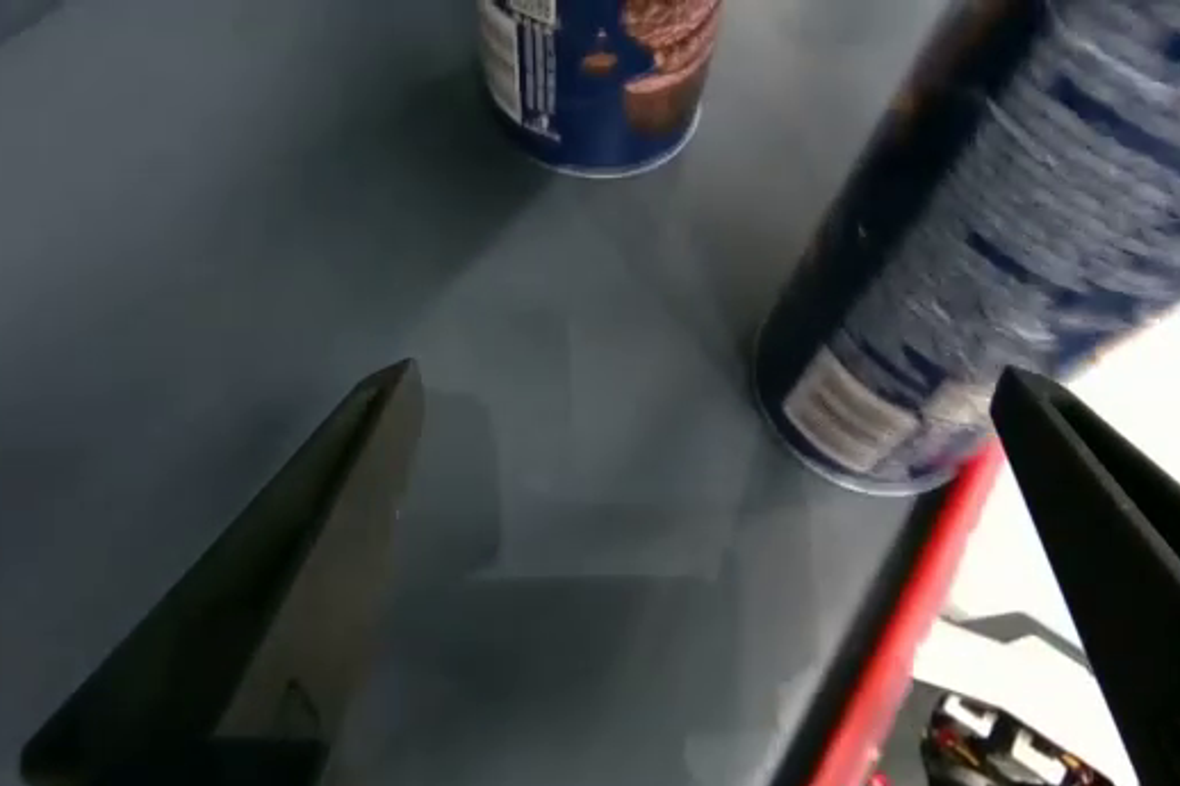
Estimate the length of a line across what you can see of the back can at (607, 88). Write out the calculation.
True size ≈ 5.9 cm
Edge pixels: (488, 88), (702, 88)
Size in pixels = 702 − 488 = 214 px
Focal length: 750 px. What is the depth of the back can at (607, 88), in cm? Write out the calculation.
Distance from the camera = focal length × true size / size in pixels = 750 × 5.9 / 214 = 20.7 cm
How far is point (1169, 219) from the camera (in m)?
0.098
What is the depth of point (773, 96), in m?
0.242
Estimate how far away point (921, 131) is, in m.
0.116
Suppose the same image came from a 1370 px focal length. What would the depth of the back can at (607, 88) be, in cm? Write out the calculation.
Distance from the camera = focal length × true size / size in pixels = 1370 × 5.9 / 214 = 37.8 cm
